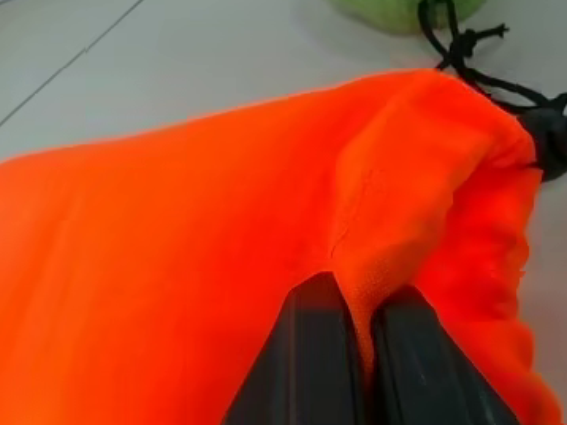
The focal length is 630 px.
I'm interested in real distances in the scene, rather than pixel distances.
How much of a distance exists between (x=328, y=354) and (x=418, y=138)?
0.182 ft

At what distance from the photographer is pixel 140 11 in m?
0.303

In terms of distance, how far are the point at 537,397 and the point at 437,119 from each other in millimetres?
53

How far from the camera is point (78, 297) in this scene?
15.0cm

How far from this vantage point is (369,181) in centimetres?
10.4

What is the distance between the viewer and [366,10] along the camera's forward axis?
0.218 meters

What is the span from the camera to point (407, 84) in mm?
127

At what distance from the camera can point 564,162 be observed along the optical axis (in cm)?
14.5

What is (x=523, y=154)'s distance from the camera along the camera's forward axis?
0.411 feet

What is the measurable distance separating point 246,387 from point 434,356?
0.022m

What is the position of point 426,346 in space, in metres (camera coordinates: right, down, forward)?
(0.017, 0.016, 0.072)

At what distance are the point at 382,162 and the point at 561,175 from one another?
0.067 m

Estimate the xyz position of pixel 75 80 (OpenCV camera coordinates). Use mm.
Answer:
(-92, -58, 279)

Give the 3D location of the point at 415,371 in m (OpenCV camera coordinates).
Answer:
(0.015, 0.018, 0.068)

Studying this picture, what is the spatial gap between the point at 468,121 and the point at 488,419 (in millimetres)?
68

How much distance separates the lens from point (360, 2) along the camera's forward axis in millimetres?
220

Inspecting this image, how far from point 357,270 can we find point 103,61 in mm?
230

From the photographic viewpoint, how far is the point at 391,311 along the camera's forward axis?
7.7 centimetres
